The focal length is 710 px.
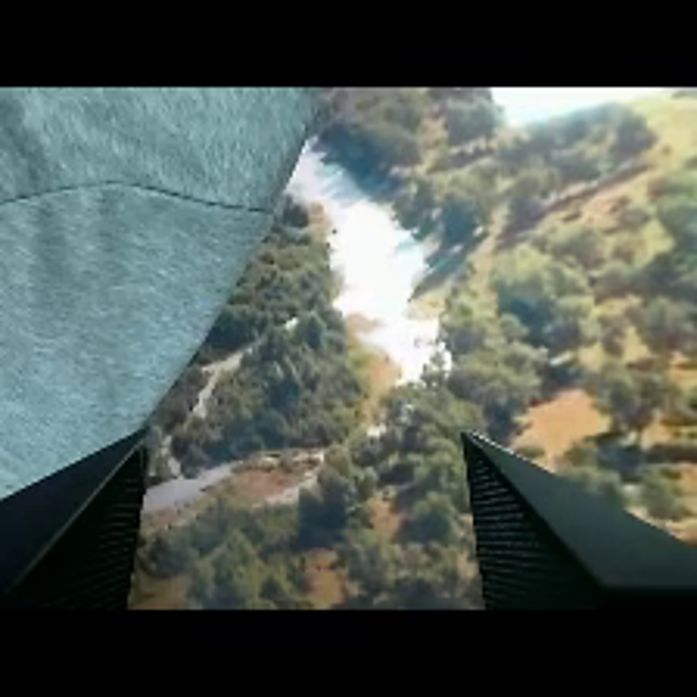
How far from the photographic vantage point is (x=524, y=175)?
0.310m

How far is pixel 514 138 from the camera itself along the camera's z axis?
0.313m

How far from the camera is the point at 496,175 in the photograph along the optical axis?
31.5 centimetres

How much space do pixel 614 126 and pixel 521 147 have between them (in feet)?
0.122

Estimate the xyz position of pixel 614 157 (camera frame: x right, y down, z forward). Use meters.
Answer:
(0.129, -0.094, 0.295)

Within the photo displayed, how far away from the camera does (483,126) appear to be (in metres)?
0.319

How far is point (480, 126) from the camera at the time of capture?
32.0 cm

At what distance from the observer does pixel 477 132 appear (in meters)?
0.320

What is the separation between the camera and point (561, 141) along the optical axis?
30.5cm

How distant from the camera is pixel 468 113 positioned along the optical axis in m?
0.322

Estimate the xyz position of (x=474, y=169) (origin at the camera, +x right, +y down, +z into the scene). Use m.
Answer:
(0.077, -0.096, 0.319)

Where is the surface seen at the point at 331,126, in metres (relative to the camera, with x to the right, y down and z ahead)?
(0.014, -0.126, 0.348)

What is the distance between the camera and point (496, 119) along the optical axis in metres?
0.317
